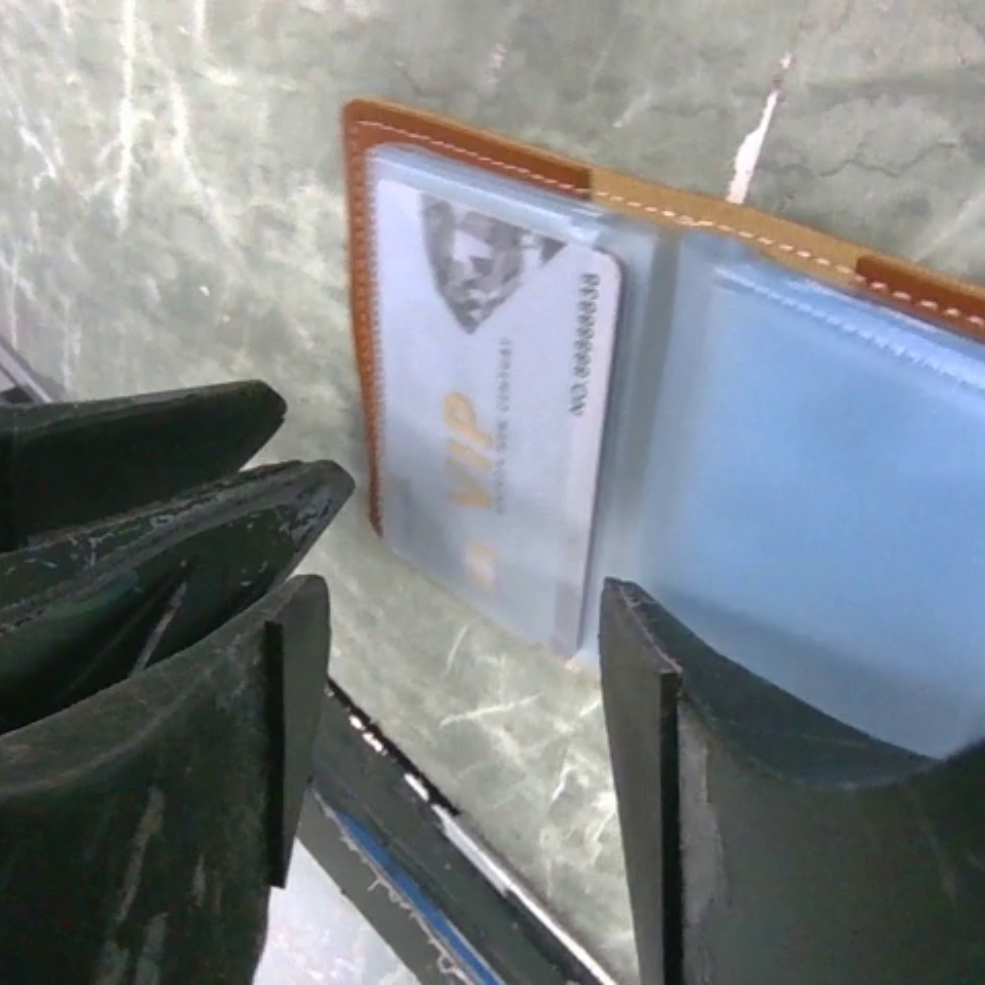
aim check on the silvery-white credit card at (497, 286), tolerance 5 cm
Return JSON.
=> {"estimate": true}
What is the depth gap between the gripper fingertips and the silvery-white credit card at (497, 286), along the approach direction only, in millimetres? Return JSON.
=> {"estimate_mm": 41}
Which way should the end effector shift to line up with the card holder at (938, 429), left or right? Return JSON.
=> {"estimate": "right"}
